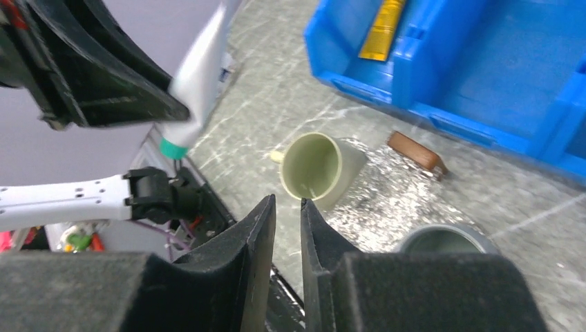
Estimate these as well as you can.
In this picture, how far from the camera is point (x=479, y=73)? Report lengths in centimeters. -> Estimated at 37.9 centimeters.
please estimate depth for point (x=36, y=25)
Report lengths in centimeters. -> Roughly 19.0 centimeters.
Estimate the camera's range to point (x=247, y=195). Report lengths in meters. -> It's about 0.553 meters away.
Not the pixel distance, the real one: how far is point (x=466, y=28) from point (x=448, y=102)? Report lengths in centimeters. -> That's roughly 9.5 centimeters.
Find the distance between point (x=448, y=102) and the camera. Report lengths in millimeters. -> 393 millimeters.
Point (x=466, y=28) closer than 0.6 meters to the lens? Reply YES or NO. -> YES
